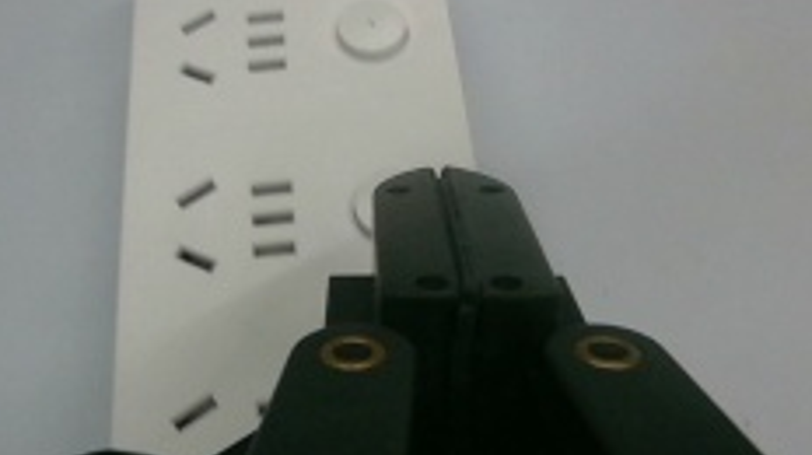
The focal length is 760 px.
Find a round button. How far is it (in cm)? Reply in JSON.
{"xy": [372, 22], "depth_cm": 16.3}
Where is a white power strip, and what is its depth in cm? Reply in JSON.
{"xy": [295, 54], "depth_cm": 16.2}
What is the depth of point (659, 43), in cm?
19.6
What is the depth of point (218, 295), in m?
0.140
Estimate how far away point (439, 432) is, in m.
0.084
